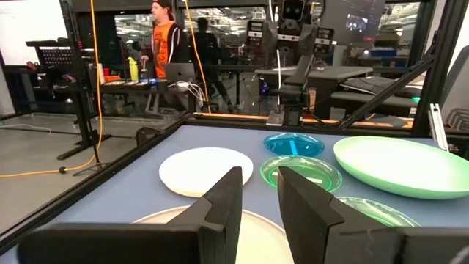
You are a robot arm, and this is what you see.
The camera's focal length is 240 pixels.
Input: How far are the pincers' tips from the translucent green plate at 316,171?
Output: 41.6 cm.
Input: Left or right of the gripper: the white plate at 193,169?
Output: Left.
